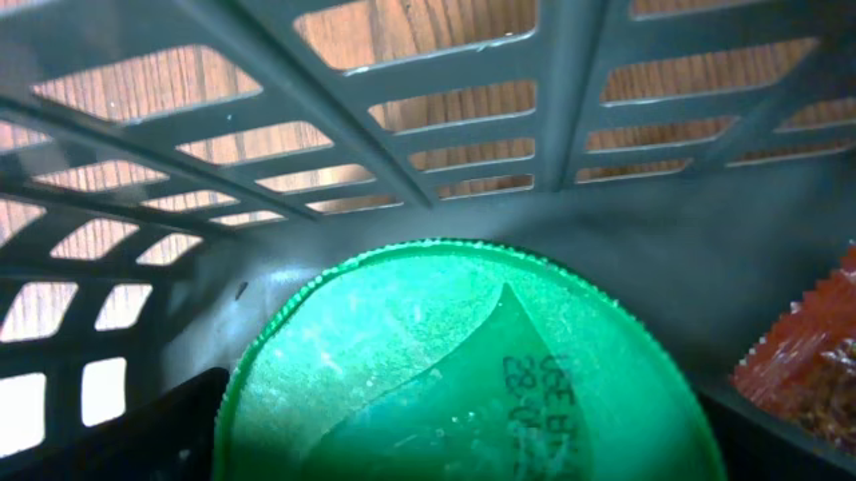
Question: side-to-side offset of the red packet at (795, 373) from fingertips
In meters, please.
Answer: right by 0.092 meters

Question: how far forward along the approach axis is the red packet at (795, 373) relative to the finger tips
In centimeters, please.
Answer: roughly 1.2 centimeters

